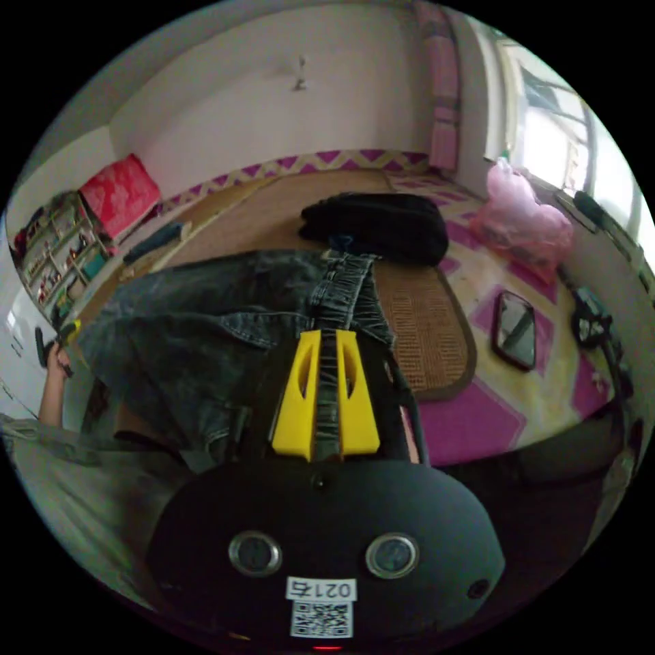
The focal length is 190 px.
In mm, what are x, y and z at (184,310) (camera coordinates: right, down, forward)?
(-354, -53, 394)

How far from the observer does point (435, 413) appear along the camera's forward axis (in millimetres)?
239

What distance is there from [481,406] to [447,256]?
0.397 m

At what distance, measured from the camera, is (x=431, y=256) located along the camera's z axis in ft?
1.264

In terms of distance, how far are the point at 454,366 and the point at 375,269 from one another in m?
0.267

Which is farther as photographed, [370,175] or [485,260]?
[370,175]

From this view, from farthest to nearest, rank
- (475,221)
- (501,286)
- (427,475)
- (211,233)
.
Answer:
(211,233) → (475,221) → (501,286) → (427,475)

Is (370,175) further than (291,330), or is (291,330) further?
(370,175)

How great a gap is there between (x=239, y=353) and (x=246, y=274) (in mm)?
232

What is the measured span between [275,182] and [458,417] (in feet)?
5.878

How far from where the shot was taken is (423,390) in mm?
256

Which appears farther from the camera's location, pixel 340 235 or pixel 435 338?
pixel 340 235

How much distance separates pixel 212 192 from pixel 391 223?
2389 mm

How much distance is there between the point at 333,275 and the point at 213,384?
300 mm

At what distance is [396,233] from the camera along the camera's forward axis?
15.68 inches

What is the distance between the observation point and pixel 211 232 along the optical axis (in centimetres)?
71.8

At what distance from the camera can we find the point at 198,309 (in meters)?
0.388

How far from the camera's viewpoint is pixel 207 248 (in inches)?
23.98

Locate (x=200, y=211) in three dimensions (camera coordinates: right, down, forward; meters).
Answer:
(-0.961, -0.902, 1.090)

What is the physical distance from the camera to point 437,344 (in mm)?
297

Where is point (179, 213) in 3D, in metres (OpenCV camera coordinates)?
(-1.490, -1.177, 1.352)

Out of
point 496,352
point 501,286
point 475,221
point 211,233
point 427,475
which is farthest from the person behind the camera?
point 211,233

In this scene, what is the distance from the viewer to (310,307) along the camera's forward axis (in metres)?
0.322
